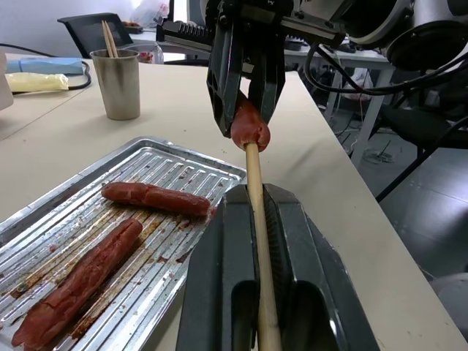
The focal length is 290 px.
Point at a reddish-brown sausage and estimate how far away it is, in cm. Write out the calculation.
Position in the image: (249, 128)
Opposite edges: (234, 119), (267, 127)
Span in pixels = sqrt((267 - 234)^2 + (127 - 119)^2) = 34 px
Actual span: about 1.6 cm
Distance from the camera = focal length * actual span / span in pixels = 290 * 1.6 / 34 = 13.6 cm
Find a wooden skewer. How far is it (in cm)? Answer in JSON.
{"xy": [268, 329], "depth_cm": 6.4}
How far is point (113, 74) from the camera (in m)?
0.397
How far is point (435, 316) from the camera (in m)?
0.190
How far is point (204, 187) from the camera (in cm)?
28.8
